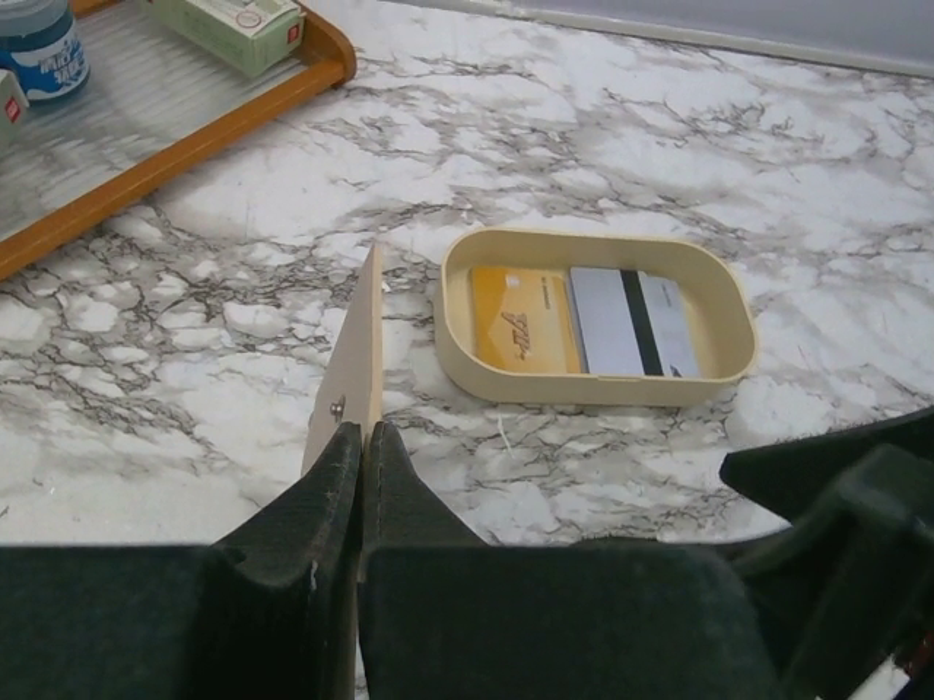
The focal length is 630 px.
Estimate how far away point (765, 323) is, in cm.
43.4
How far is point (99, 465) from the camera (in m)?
0.33
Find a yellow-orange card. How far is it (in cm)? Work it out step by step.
Pixel: (524, 327)
Opposite edges: (476, 320), (571, 320)
Size in pixels = 571 - 476 = 95 px
Real size ≈ 6.1 cm
Distance = focal length · real size / size in pixels = 630 · 6.1 / 95 = 40.5 cm
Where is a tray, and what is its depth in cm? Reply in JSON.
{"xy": [674, 261], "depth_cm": 41.2}
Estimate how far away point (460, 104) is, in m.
0.50
